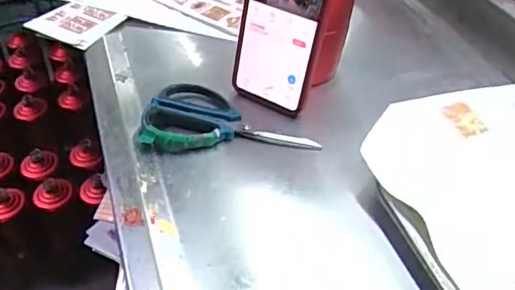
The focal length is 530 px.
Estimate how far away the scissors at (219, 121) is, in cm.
50.0
